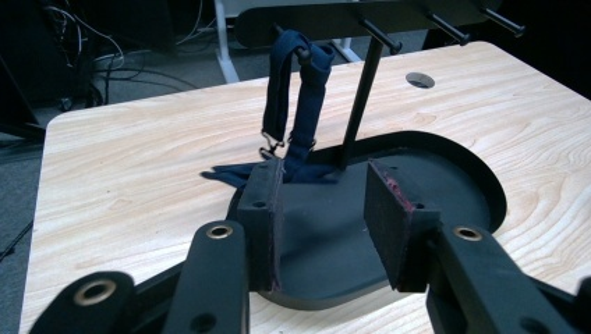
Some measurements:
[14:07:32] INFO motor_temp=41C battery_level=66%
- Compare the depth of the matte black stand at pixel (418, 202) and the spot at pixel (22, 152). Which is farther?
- I think the spot at pixel (22, 152).
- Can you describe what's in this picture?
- A robot gripper reaches over a light wooden table towards a black rack with pegs and a tray base, with a dark blue strap hanging from one of the pegs.
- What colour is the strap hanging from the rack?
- Dark navy blue
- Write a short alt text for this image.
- Gripper in front of a black peg stand holding a dark blue strap on a wooden table.
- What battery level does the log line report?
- The log line reports a battery level of 66%.
